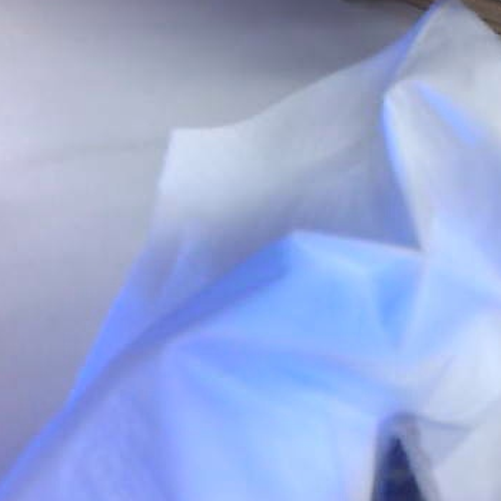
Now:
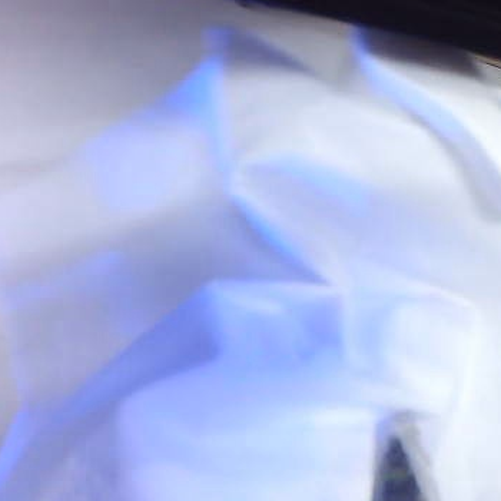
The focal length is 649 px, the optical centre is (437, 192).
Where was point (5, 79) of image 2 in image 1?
[119, 65]
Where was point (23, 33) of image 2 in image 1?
[135, 20]
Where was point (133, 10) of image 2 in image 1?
[236, 0]
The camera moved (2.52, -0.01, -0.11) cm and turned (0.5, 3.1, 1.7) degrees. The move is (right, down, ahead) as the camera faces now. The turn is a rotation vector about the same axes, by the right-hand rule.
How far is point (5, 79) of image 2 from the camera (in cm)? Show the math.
Same point in image 1: (119, 65)
Lens distortion: small
Without the rotation = (119, 65) rotated by (-0.5, -3.1, -1.7) degrees = (71, 78)
Parallax in x = 71 - 5 = 66 px
Pixels from centre = 71 - 437 = -366 px
Depth = (focal length * move right - pixels from centre * move ahead) / parallax = (649 * 2.52 - (-366) * (-0.11)) / 66 = (1635.48 - 40.26) / 66 = 1595.22 / 66 = 24.2 cm
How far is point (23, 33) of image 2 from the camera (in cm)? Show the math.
Same point in image 1: (135, 20)
Lens distortion: small
Without the rotation = (135, 20) rotated by (-0.5, -3.1, -1.7) degrees = (87, 31)
Parallax in x = 87 - 23 = 64 px
Pixels from centre = 87 - 437 = -350 px
Depth = (focal length * move right - pixels from centre * move ahead) / parallax = (649 * 2.52 - (-350) * (-0.11)) / 64 = (1635.48 - 38.5) / 64 = 1596.98 / 64 = 25.0 cm
